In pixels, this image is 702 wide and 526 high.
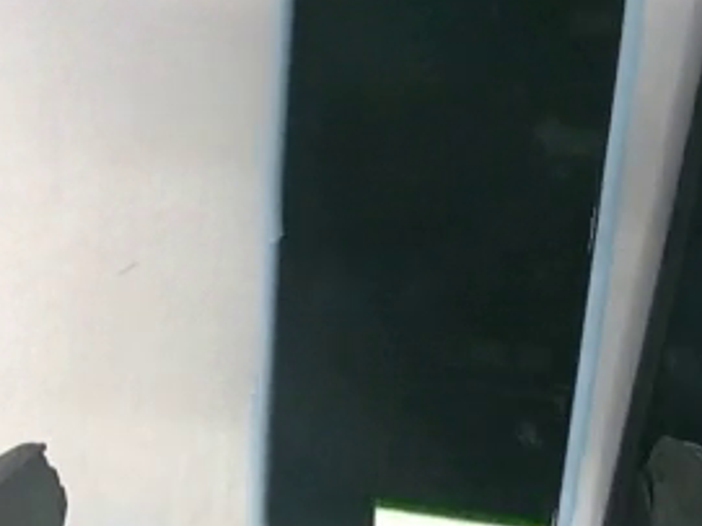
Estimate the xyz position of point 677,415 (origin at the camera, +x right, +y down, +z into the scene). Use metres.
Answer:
(0.075, 0.035, 0.228)

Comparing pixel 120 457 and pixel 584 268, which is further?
pixel 120 457

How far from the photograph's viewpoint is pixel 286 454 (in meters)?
0.255

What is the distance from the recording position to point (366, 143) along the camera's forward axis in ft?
0.778

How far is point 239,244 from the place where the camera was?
0.822 feet

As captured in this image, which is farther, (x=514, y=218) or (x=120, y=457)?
(x=120, y=457)

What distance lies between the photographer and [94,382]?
26.4 cm

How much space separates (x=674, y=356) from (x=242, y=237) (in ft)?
0.348

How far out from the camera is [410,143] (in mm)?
235

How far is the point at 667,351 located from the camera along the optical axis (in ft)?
0.740

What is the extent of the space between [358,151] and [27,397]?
0.112 meters

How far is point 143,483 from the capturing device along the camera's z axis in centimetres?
26.6

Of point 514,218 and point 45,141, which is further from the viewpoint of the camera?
point 45,141

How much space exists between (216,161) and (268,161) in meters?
0.013

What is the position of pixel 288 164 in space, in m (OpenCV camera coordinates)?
(-0.015, -0.023, 0.242)

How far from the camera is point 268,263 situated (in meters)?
0.250

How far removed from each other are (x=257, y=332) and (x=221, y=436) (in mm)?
30

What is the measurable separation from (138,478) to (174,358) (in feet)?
0.116

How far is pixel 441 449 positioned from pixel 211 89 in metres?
0.103

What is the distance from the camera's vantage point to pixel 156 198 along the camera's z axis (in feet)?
0.830

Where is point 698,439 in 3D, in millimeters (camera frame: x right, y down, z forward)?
(80, 40, 228)
